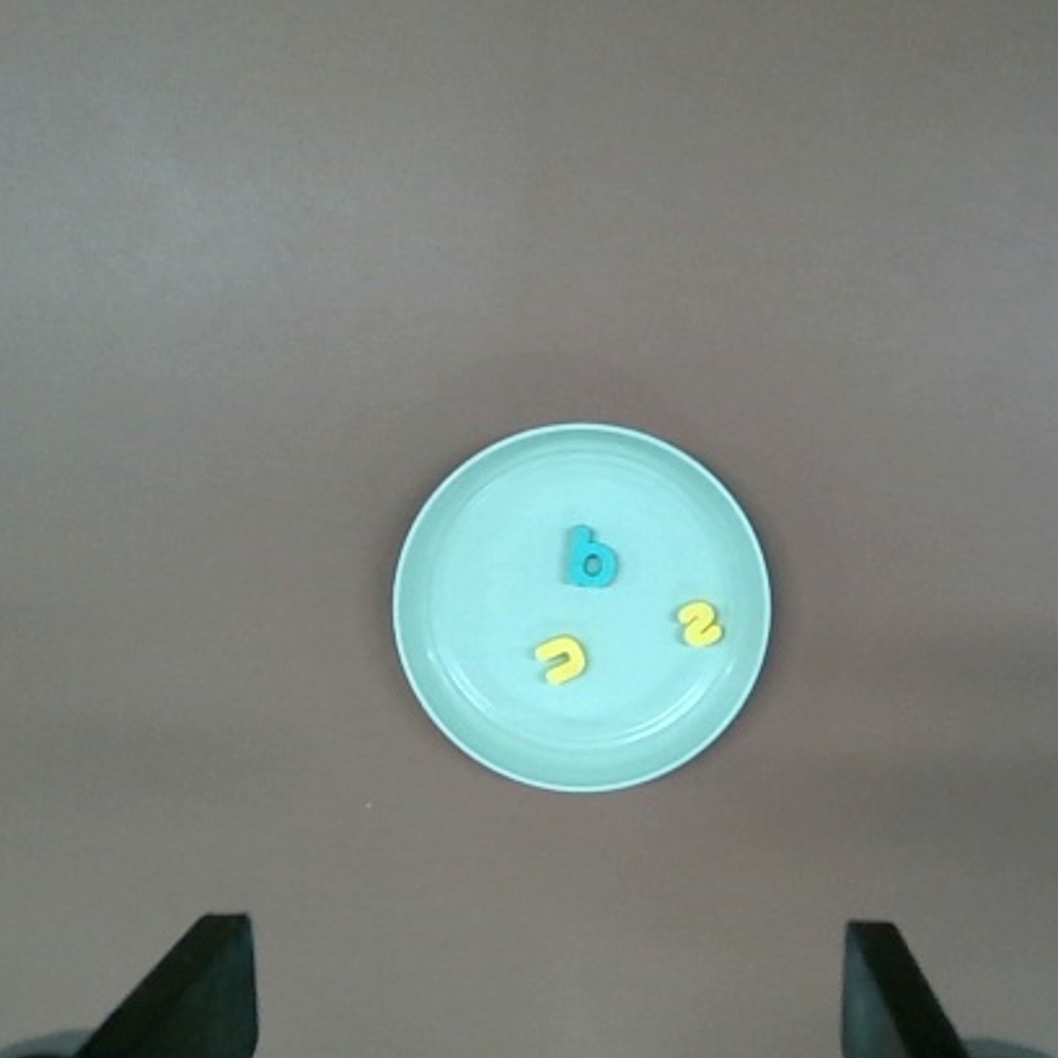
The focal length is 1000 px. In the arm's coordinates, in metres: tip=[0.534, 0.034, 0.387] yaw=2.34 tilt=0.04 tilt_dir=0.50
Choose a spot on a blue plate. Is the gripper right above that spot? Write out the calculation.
Blue plate: pixel (557, 510)
Where the gripper would land: (605, 577)
Gap right in the picture ~ -0.025 m
Gap up in the picture ~ 0.036 m
Picture right, in the arm's axes = (cos(yaw), sin(yaw)) = (cos(2.34), sin(2.34)) = (-0.696, 0.718)
Picture up, in the arm's axes = (-sin(yaw), cos(yaw)) = (-0.718, -0.696)
Move = gap right * picture right + gap up * picture up = -0.025 * (-0.696, 0.718) + 0.036 * (-0.718, -0.696) = (-0.008, -0.043) m
New position = tip + move = (0.534, 0.034) + (-0.008, -0.043) = (0.526, -0.009) m
Distance to move = sqrt((-0.008)**2 + (-0.043)**2) = 0.044 m
Lined up (within 0.02 m)? 0.044 >= 0.02, so no
